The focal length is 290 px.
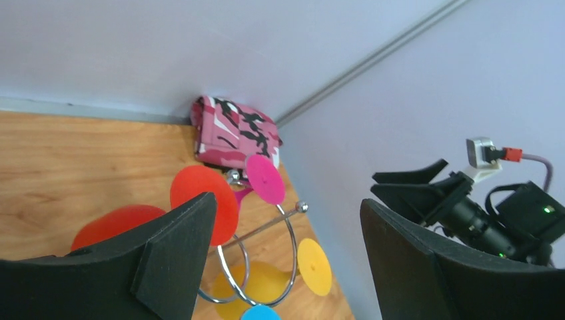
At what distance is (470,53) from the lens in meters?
0.73

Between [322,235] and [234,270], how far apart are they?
0.56 m

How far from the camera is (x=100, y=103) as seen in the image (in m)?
0.52

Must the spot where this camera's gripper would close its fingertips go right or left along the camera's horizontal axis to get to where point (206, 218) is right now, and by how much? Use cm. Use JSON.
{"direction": "left", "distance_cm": 3.7}

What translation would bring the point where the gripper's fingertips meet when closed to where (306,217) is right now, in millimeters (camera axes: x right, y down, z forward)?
(62, 153, 767)

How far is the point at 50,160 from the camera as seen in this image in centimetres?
41.0

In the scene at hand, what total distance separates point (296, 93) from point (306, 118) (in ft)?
0.38

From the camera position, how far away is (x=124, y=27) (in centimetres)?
39.9

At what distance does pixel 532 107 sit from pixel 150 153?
0.86 meters

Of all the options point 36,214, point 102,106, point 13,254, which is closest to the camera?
point 13,254

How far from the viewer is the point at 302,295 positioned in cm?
71.3

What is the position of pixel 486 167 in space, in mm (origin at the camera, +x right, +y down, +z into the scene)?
(280, 7, 400)

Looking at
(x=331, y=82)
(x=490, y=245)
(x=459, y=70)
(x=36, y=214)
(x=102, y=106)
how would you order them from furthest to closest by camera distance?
(x=331, y=82)
(x=459, y=70)
(x=102, y=106)
(x=490, y=245)
(x=36, y=214)

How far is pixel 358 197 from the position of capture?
90.2cm

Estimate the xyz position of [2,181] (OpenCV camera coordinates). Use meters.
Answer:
(-0.356, 0.023, 0.356)

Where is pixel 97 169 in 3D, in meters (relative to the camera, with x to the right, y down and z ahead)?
(-0.305, 0.011, 0.458)

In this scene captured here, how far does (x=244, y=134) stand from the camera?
70.7cm

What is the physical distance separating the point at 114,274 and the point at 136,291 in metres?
0.01

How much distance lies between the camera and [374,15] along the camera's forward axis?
0.66 m

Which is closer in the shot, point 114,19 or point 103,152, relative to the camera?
point 114,19

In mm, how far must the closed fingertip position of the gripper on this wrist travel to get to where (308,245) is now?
262

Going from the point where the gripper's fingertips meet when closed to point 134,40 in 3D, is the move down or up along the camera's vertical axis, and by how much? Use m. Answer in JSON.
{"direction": "up", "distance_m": 0.202}

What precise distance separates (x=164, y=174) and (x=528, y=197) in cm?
58.6

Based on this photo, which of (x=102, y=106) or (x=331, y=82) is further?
(x=331, y=82)

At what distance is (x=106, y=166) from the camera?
472mm

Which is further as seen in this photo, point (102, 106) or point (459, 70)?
point (459, 70)

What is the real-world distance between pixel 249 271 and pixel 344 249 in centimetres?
58.6
